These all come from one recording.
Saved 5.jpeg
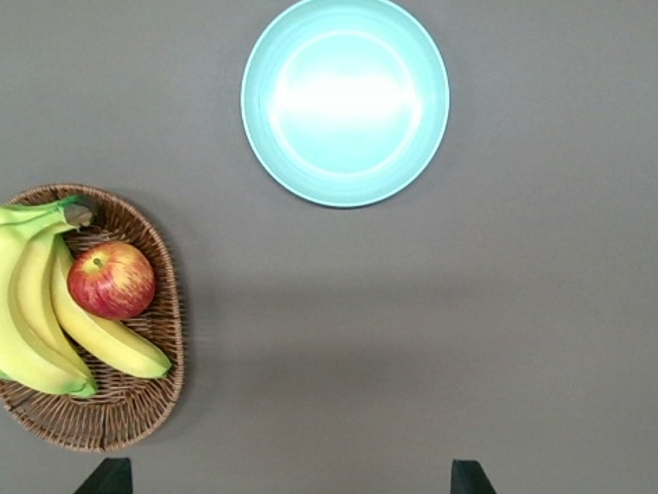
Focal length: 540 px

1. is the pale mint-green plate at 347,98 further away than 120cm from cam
no
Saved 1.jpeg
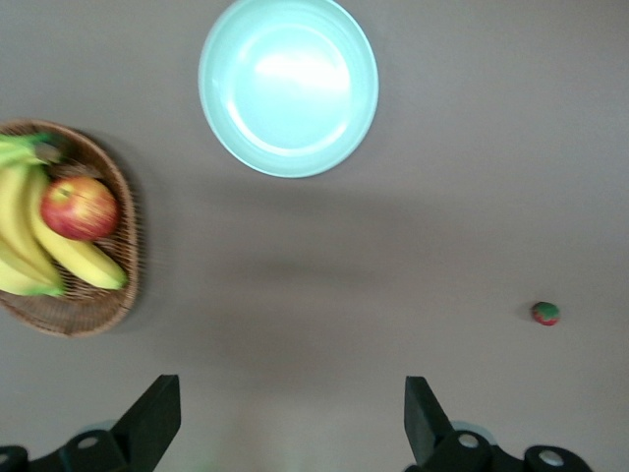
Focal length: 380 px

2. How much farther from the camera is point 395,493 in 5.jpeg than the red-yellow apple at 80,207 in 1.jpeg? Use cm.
17.9cm
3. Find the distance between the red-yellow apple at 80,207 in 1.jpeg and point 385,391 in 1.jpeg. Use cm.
47.4cm
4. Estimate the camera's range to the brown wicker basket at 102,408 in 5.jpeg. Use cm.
56.8cm
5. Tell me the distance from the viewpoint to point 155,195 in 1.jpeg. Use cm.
48.4cm
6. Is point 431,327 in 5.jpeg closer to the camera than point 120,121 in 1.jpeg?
no
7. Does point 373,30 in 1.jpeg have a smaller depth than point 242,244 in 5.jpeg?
yes
